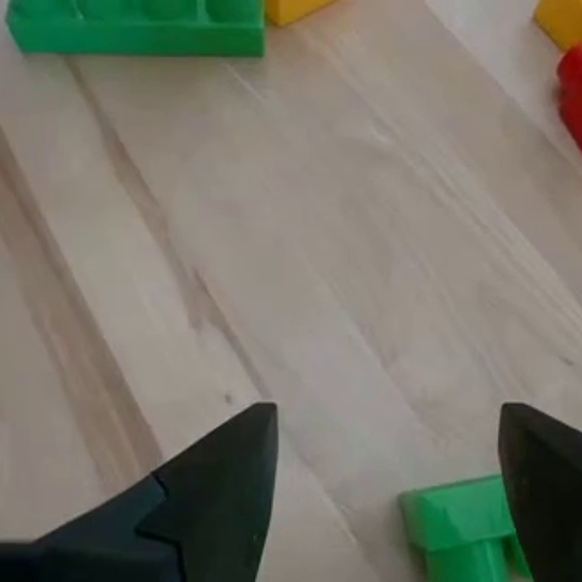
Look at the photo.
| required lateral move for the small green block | right |
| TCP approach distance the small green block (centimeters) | 5.8 |
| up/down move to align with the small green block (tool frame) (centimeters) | down: 7.5 |
